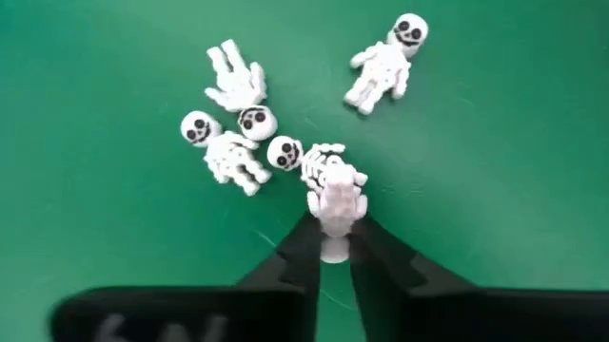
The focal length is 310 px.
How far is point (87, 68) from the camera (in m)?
0.12
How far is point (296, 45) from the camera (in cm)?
11.2
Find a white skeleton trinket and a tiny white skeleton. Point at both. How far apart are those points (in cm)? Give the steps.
White skeleton trinket: at (240, 94), depth ≈ 10.5 cm
Tiny white skeleton: at (383, 61), depth ≈ 10.3 cm
Offset across the image ≈ 5.0 cm
Depth offset = 10.5 − 10.3 = 0.2 cm
Distance = √(offset across the image² + depth offset²) = √(5.0² + 0.2²) = 5.0 cm
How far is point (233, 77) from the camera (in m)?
0.10
